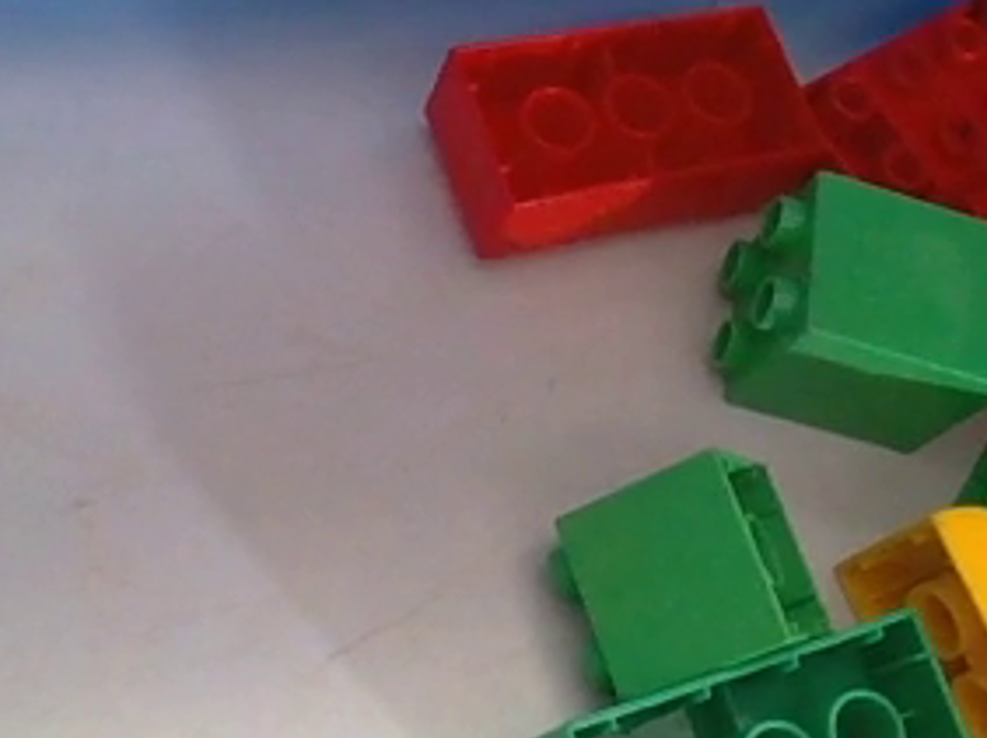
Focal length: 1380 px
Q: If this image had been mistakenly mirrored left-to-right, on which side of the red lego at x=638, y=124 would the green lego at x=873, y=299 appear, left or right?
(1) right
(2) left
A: 2
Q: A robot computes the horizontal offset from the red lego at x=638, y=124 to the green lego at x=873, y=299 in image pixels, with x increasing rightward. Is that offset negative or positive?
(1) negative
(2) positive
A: 2
